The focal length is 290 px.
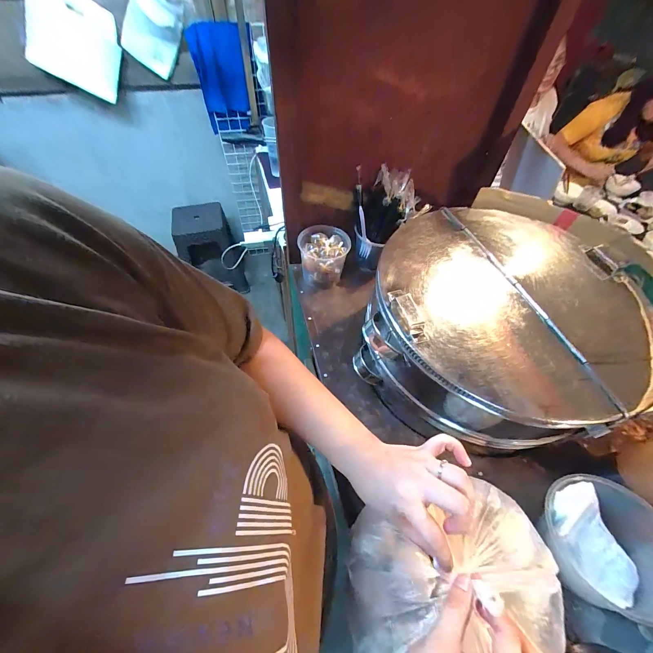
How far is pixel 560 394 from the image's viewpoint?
349mm

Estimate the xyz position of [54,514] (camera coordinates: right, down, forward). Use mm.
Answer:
(-119, 82, 129)

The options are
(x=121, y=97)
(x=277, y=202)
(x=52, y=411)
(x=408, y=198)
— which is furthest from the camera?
(x=121, y=97)

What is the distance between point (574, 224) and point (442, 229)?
23.4 cm

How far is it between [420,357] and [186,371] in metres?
0.278

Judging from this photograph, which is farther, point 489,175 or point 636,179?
point 636,179

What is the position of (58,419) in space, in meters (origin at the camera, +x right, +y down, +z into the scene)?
(-0.124, 0.043, 0.137)

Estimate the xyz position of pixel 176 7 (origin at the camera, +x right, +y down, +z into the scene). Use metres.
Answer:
(-0.623, -1.328, 1.228)

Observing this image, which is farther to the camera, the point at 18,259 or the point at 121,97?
the point at 121,97

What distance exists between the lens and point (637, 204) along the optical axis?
1.506 metres

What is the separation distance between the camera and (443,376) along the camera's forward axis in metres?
0.360

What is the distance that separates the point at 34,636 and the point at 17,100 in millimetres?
2278

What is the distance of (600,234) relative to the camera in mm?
503

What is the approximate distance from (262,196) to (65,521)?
6.657 feet

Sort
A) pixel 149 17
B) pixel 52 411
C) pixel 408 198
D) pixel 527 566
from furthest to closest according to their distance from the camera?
pixel 149 17
pixel 408 198
pixel 527 566
pixel 52 411

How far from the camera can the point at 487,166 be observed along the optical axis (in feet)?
2.292

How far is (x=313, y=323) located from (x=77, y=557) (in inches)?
21.26

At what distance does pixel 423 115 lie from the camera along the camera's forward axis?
1.994 ft

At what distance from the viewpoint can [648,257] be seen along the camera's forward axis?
475mm

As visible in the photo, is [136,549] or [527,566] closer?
[136,549]

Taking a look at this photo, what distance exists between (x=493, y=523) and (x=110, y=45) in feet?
6.405

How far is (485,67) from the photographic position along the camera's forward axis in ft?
1.691

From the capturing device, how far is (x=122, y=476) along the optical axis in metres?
0.152
